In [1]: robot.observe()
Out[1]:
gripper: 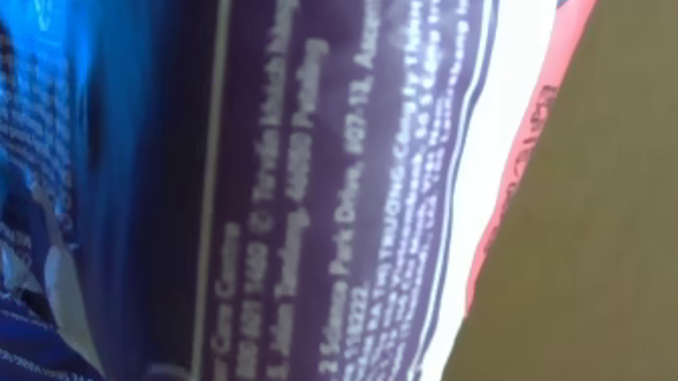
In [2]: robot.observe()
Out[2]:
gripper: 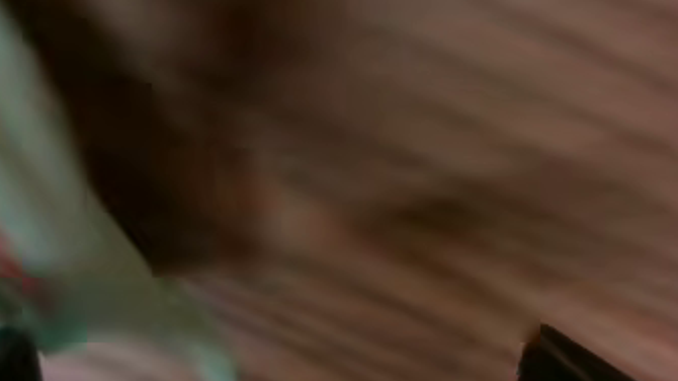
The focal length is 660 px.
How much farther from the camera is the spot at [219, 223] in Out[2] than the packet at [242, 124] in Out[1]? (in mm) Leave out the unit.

44

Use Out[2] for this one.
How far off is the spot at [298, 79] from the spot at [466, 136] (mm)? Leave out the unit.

26

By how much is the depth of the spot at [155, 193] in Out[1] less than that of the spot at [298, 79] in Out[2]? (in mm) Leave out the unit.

30

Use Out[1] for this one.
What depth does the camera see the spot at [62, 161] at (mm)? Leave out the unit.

74

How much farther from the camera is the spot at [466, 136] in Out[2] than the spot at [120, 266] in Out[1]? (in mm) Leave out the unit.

32

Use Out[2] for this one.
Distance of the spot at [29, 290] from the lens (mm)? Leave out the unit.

101

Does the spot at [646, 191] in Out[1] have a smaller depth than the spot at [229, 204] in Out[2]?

no

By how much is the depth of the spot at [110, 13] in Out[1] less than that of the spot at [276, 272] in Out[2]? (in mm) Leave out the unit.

44

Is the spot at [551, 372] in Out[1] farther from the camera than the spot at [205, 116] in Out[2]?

yes

